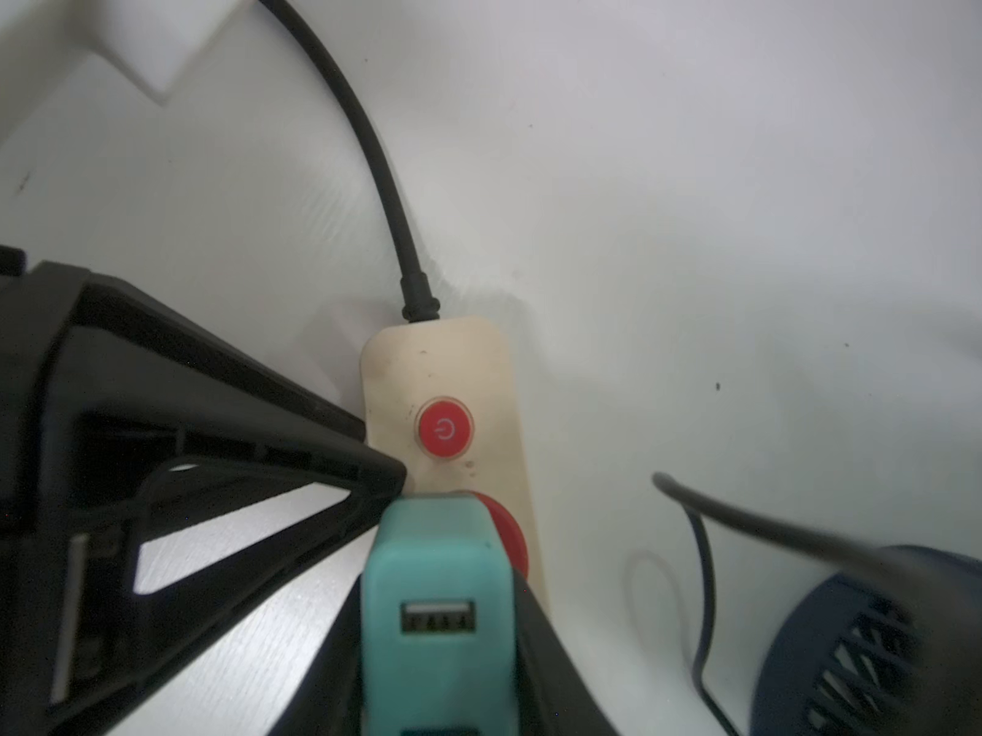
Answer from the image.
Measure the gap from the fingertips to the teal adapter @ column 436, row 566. About 2.8 centimeters.
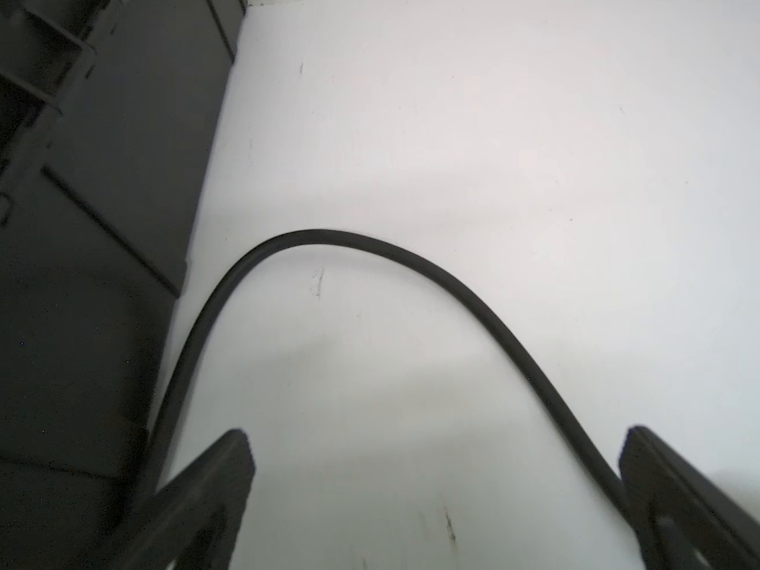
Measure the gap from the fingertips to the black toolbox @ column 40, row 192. About 12.8 centimeters.
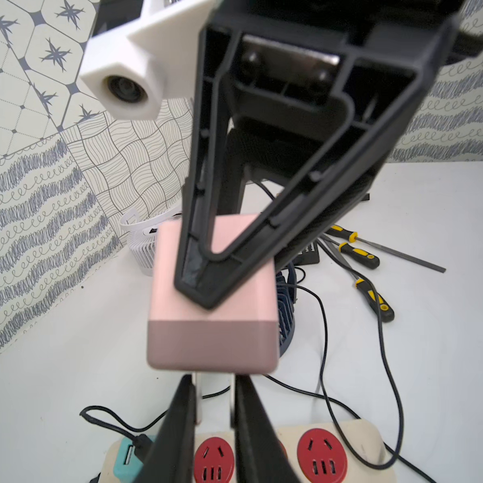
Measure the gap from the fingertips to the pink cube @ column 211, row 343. About 3.0 centimeters.
